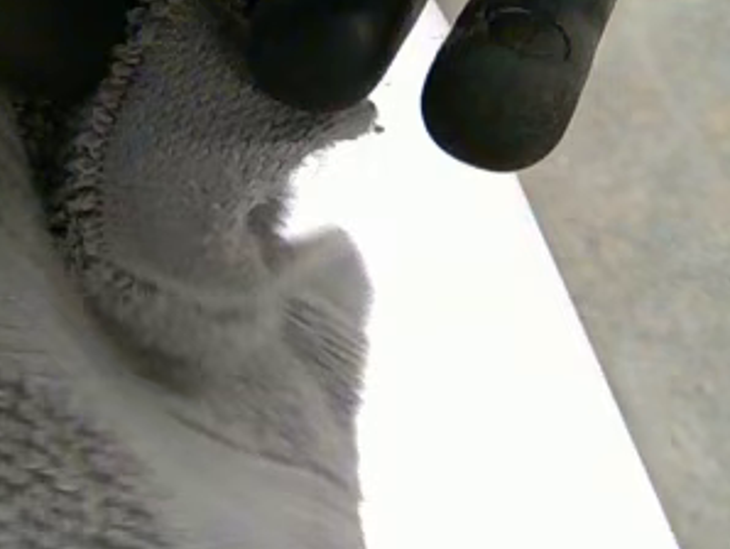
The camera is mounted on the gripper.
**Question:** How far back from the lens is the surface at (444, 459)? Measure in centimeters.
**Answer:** The camera is 38.2 cm from the surface at (444, 459).

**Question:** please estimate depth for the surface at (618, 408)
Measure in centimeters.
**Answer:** I'd estimate 67.0 cm.

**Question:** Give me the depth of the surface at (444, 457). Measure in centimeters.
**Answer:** The surface at (444, 457) sits about 38.3 cm away.

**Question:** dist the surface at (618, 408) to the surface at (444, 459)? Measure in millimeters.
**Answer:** approx 316 mm

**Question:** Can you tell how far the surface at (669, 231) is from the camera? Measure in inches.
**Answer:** Approximately 27.2 in.

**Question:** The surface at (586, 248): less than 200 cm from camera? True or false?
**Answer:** true

